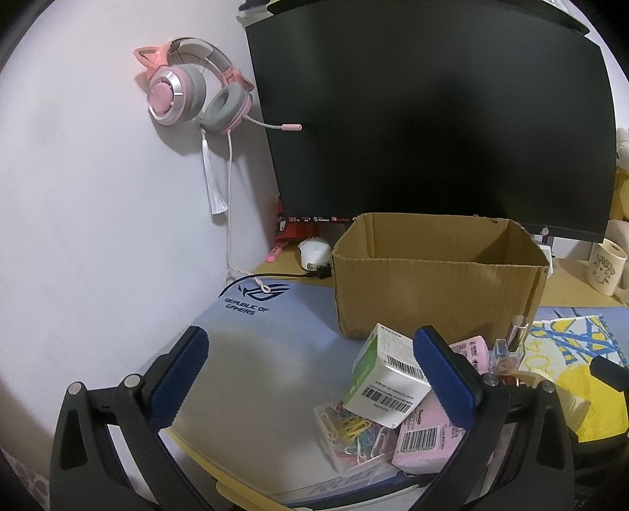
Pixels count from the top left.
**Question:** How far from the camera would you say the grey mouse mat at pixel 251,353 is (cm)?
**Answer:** approximately 26.9 centimeters

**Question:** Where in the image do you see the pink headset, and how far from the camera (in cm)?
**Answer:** 192,98, 24.7 centimeters

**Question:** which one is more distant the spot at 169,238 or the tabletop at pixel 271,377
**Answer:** the spot at 169,238

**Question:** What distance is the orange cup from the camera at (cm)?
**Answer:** orange cup not visible

